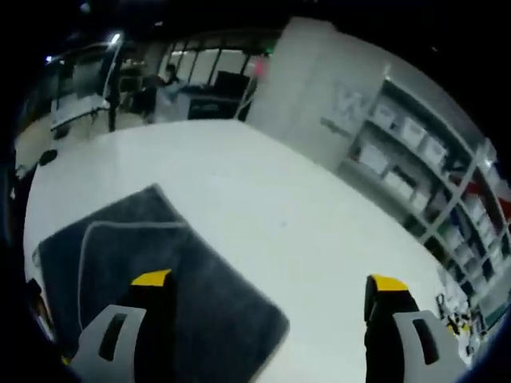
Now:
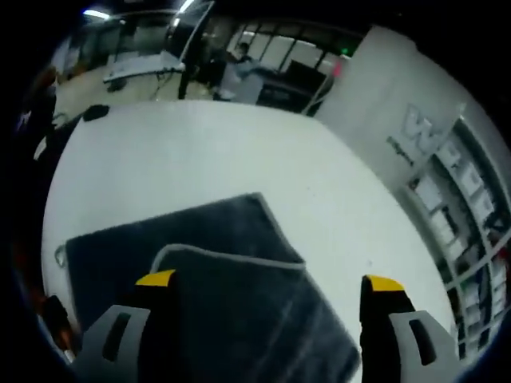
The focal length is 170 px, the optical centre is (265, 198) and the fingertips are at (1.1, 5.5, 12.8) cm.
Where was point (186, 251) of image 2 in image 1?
[102, 225]
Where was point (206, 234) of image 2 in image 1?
[118, 215]
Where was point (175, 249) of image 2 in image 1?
[95, 225]
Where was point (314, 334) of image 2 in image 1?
[202, 287]
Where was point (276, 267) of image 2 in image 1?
[163, 228]
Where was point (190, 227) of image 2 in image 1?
[109, 212]
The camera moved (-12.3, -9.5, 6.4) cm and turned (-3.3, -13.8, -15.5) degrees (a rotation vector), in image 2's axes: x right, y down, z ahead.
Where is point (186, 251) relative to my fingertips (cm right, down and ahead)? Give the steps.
Match in image 1: (102, 225)
Lens distortion: too large to triangulate
Depth by eye ≈ 18.2 cm
Right of the camera ≈ -9.6 cm
Down from the camera ≈ 6.4 cm
From the fingertips = (right, down, depth) - fingertips = (-9.6, 6.4, 18.2) - (1.1, 5.5, 12.8) = (-10.7, 0.9, 5.4) cm
Between the fingers? no
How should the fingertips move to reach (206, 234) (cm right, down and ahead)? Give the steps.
Match in image 1: (118, 215)
Lens distortion: too large to triangulate
Depth by eye ≈ 21.4 cm
Right of the camera ≈ -7.9 cm
Down from the camera ≈ 4.8 cm
From the fingertips = (right, down, depth) - fingertips = (-7.9, 4.8, 21.4) - (1.1, 5.5, 12.8) = (-9.0, -0.7, 8.6) cm
Between the fingers? no
